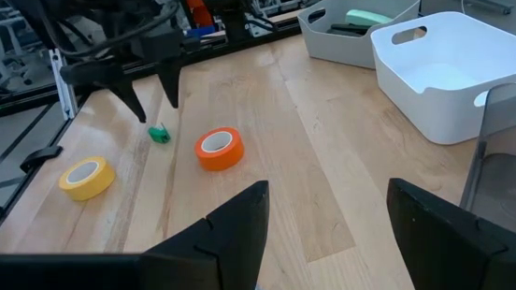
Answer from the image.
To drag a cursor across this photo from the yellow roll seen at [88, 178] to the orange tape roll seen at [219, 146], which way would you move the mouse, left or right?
right
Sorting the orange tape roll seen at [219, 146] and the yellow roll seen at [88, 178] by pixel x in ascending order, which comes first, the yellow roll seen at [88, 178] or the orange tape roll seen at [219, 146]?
the yellow roll
